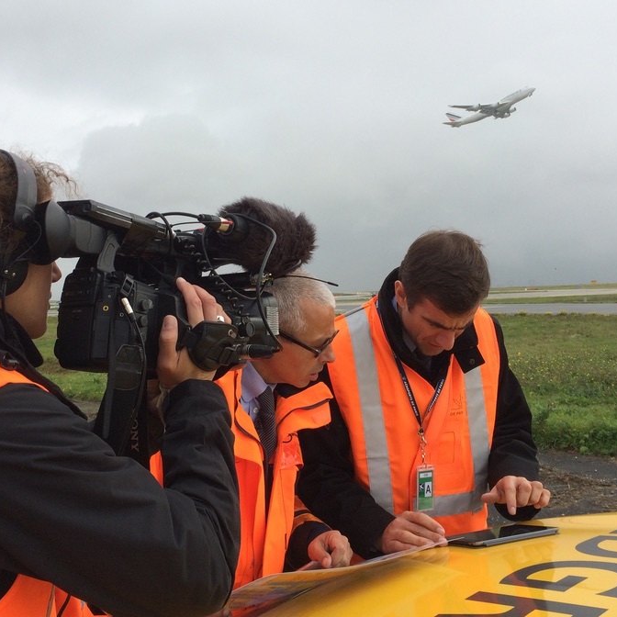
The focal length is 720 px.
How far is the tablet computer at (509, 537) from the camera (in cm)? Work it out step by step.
Endpoints: (450, 545), (553, 526)
Physical span: about 34.0 cm
Span in pixels = sqrt((553 - 450)^2 + (545 - 526)^2) = 105 px
Distance from the camera = focal length * physical span / span in pixels = 720 * 34.0 / 105 = 233.1 cm
